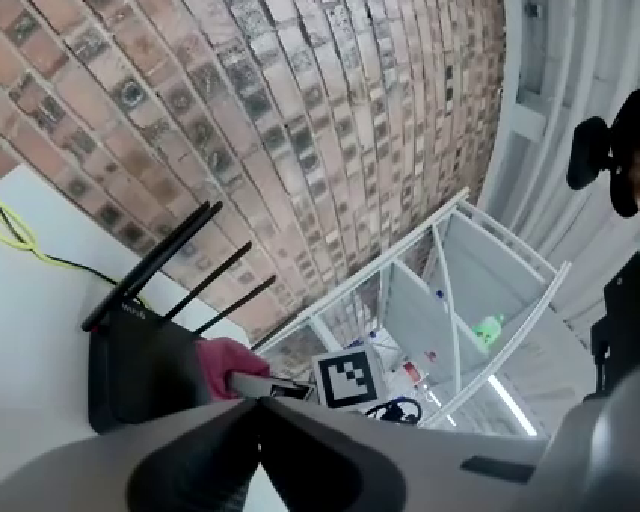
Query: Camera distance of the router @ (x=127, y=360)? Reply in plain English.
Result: Looking through the camera, the router @ (x=127, y=360) is about 172 millimetres away.
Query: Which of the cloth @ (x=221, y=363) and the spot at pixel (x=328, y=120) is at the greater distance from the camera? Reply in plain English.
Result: In terms of distance to the camera, between the cloth @ (x=221, y=363) and the spot at pixel (x=328, y=120) the larger belongs to the spot at pixel (x=328, y=120).
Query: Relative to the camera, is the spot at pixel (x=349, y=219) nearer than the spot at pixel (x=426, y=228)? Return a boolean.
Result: True
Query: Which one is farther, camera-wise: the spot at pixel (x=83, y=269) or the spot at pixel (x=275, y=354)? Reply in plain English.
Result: Of the spot at pixel (x=83, y=269) and the spot at pixel (x=275, y=354), the more distant from the viewpoint is the spot at pixel (x=275, y=354).
